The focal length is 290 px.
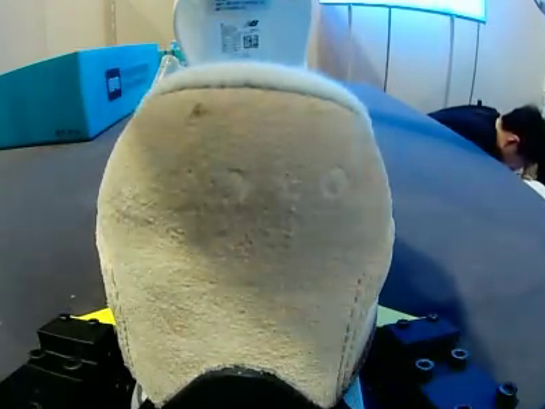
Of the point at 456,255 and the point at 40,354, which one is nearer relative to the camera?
the point at 40,354

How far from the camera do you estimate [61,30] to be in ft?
5.318

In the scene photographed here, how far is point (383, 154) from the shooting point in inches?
13.62

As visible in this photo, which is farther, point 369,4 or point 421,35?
point 421,35

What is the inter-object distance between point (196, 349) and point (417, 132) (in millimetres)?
502

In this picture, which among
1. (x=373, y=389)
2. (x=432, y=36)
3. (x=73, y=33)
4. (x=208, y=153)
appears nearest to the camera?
(x=208, y=153)

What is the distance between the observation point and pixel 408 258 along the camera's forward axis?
0.184 meters

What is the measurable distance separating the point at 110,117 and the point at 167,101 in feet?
1.565

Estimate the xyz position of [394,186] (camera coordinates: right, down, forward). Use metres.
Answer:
(0.123, -0.017, 0.275)

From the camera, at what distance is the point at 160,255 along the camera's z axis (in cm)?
5.2

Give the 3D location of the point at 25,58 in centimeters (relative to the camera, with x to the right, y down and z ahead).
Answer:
(-186.6, -110.3, 140.2)

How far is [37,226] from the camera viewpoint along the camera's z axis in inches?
7.43

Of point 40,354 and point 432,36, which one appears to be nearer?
point 40,354

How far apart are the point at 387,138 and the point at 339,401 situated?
0.405m

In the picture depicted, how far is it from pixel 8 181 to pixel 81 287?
0.846 feet

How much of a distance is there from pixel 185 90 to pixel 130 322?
1.98 inches

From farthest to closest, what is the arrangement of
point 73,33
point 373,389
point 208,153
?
1. point 73,33
2. point 373,389
3. point 208,153

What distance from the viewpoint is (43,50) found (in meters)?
1.534

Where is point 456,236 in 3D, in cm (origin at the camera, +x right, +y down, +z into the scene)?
(15.1, 2.7, 20.4)

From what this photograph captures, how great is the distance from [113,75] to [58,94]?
0.117 metres

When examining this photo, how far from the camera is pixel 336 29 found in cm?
179.9

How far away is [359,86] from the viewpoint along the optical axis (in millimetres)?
851

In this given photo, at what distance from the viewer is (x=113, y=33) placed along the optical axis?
83.64 inches
